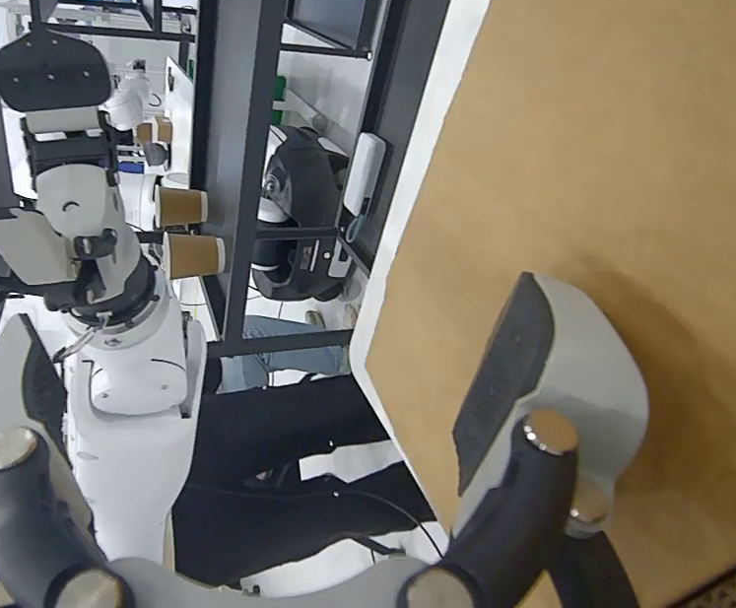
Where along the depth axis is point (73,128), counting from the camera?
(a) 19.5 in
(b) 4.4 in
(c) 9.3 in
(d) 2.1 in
(c) 9.3 in
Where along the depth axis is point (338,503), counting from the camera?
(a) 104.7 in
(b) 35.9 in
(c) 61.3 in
(b) 35.9 in
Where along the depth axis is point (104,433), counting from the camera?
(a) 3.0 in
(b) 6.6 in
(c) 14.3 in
(c) 14.3 in
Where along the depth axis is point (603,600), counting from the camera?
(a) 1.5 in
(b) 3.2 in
(b) 3.2 in
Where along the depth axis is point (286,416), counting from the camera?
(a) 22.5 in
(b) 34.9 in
(b) 34.9 in
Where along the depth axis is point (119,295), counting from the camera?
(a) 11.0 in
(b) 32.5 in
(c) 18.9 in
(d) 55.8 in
(a) 11.0 in
